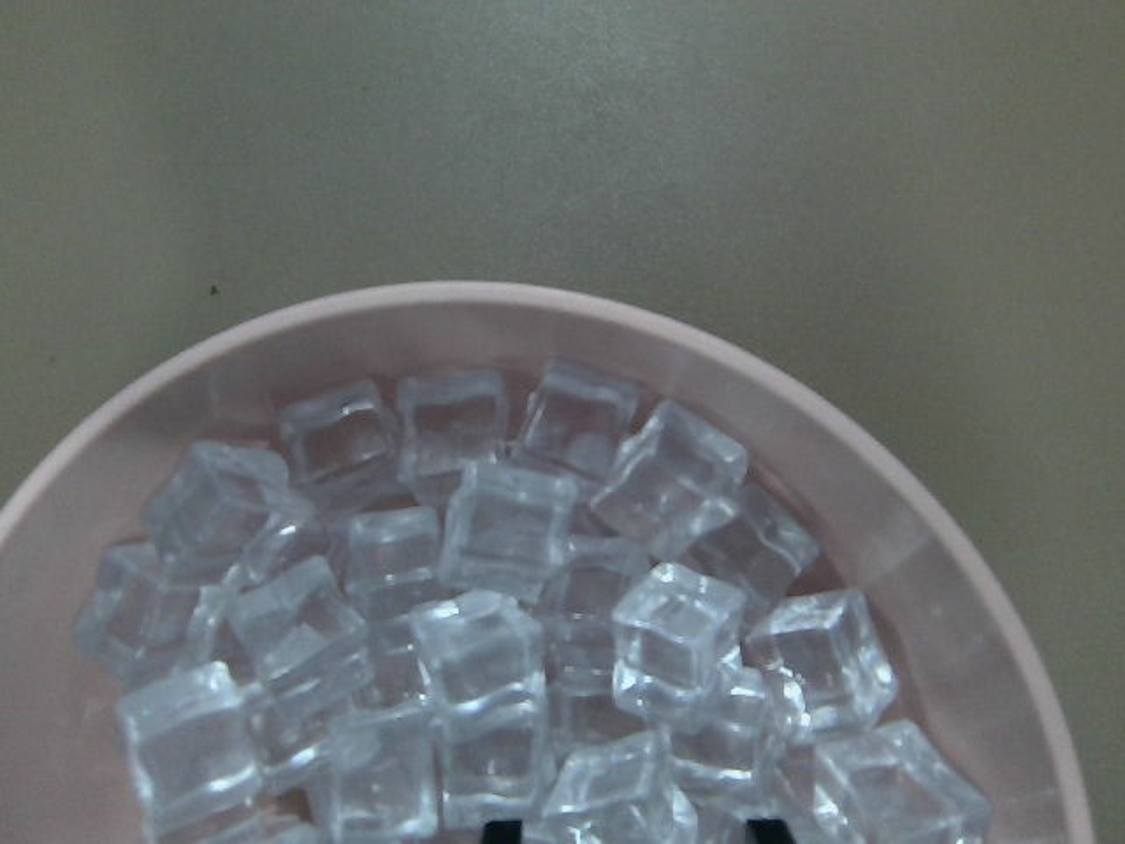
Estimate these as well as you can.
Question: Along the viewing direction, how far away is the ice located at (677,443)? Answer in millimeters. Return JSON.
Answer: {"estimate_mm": 196}

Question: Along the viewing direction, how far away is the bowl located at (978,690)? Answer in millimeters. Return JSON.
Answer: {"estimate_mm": 205}

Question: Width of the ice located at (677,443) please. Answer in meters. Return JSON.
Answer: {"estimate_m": 0.031}

